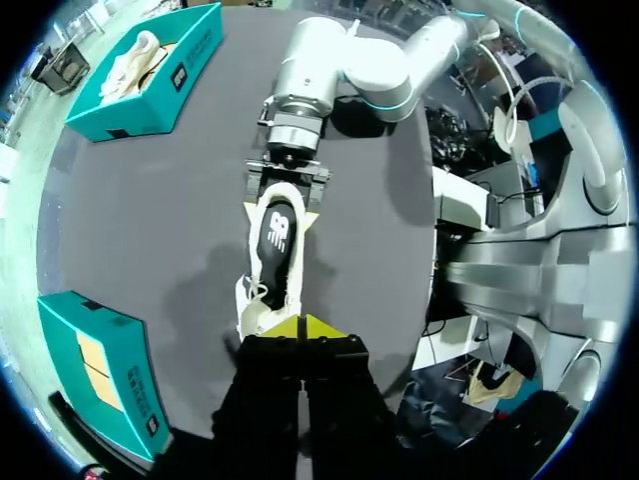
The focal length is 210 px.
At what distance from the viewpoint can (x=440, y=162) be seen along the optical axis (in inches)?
48.14

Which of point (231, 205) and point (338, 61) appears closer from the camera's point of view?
point (338, 61)

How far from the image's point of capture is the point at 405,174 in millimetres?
429

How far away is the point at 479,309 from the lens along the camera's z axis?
0.556 m

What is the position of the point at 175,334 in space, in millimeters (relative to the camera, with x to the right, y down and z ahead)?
(-268, 187, 321)

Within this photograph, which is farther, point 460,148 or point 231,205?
point 460,148

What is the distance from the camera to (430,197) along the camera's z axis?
0.439m

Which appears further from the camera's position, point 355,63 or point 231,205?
point 231,205

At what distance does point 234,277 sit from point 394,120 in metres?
0.420

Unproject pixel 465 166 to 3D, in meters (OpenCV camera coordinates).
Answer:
(1.190, -0.559, 1.244)

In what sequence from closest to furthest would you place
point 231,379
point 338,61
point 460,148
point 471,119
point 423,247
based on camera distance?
point 338,61 → point 231,379 → point 423,247 → point 460,148 → point 471,119

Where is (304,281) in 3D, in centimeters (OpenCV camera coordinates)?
(-1.4, 7.6, 37.4)

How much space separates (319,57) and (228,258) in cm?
36.8

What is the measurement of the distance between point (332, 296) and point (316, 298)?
3.2 centimetres

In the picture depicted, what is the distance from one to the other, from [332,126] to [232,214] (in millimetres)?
273

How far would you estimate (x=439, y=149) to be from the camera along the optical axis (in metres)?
1.219

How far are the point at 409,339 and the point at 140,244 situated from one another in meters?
0.613

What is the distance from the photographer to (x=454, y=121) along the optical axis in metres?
1.269

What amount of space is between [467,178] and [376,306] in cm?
114.7

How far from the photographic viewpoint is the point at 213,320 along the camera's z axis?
34.0cm

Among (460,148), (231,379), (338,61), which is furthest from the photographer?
(460,148)

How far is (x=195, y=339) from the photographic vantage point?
0.329 m

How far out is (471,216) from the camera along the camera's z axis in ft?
2.432
